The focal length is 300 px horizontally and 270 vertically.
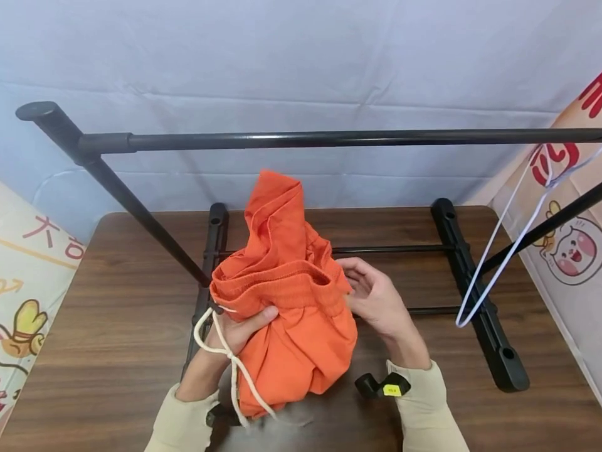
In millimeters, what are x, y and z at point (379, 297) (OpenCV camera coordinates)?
(102, 103, 386)

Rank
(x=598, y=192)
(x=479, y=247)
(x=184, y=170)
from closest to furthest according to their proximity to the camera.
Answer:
(x=598, y=192) → (x=184, y=170) → (x=479, y=247)

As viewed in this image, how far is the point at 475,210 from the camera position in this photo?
30.00 inches

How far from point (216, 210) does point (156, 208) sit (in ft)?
0.583

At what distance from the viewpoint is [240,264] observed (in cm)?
31.8

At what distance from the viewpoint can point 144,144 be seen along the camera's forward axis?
0.277m

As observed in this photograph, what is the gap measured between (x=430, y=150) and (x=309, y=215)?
327 mm

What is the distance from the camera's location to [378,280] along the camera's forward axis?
40.2 cm

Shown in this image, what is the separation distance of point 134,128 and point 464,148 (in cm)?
60.4

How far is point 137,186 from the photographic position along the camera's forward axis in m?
0.704

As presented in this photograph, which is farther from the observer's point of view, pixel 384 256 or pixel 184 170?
pixel 384 256

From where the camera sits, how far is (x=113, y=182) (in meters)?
0.328

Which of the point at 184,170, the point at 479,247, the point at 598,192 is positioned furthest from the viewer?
the point at 479,247

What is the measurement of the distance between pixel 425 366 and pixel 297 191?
0.969 feet

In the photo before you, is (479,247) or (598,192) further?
(479,247)

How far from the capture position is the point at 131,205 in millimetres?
370

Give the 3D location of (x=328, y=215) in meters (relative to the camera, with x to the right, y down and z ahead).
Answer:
(0.071, -0.029, 0.765)

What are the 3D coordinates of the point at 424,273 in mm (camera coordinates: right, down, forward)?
(278, 119, 665)

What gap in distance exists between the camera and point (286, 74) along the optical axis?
0.429m

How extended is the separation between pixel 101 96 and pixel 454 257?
736 mm

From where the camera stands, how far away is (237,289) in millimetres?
328

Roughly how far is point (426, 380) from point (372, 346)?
194mm
